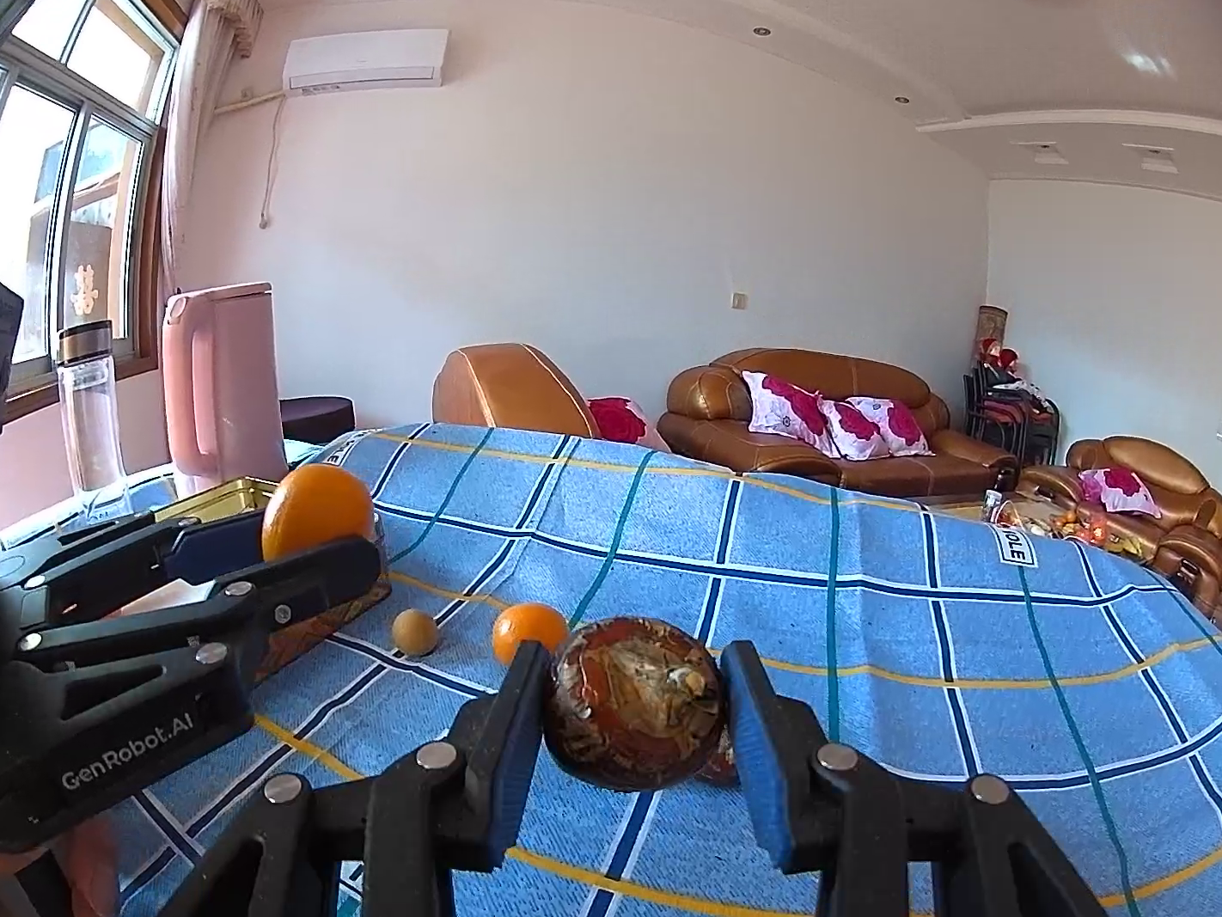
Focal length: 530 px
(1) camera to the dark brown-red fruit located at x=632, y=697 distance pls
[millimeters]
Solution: ~100 millimeters
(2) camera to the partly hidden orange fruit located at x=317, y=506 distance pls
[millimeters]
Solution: ~135 millimeters
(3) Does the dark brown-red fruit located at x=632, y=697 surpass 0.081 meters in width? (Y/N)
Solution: N
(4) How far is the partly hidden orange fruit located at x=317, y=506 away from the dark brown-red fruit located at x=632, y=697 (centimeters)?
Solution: ~10.6 centimeters
